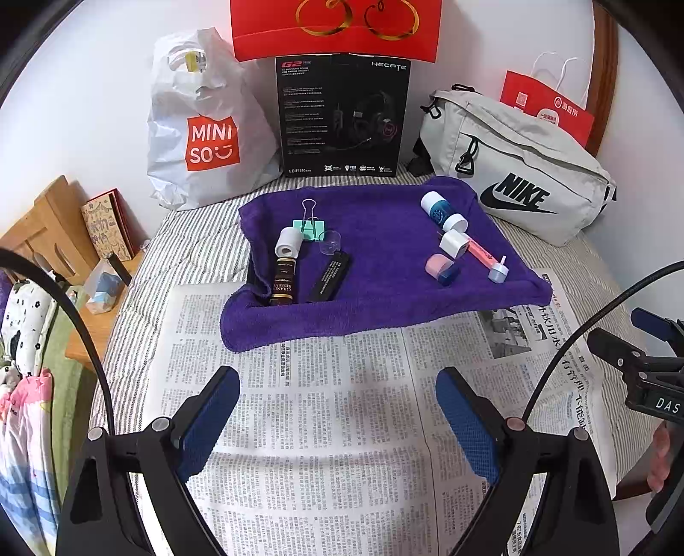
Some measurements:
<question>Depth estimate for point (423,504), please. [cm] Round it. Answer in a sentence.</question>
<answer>The estimated depth of point (423,504) from the camera is 15 centimetres.</answer>
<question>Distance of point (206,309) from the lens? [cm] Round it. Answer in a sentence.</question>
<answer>Point (206,309) has a depth from the camera of 27 centimetres.</answer>
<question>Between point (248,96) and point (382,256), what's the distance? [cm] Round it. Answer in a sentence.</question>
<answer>The actual distance between point (248,96) and point (382,256) is close to 30 centimetres.</answer>
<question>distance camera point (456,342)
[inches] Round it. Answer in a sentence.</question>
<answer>The distance from the camera to point (456,342) is 10 inches.</answer>
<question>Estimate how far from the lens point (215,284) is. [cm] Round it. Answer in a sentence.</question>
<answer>Looking through the camera, point (215,284) is about 29 centimetres away.</answer>
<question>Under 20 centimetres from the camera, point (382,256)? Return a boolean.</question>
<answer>false</answer>
